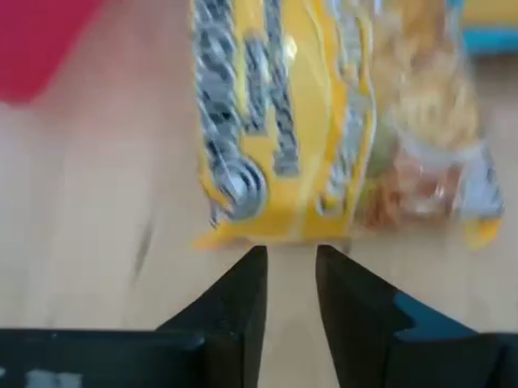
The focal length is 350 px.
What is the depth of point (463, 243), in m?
0.149
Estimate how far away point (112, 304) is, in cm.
15.7
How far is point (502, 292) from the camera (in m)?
0.144
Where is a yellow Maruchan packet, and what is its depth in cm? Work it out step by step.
Location: (344, 154)
Edges: (199, 123), (478, 121)
Size in the image = sqrt((478 - 199)^2 + (123 - 121)^2) = 279 px
Actual size ≈ 9.8 cm
Distance = focal length * actual size / size in the image = 350 * 9.8 / 279 = 12.3 cm
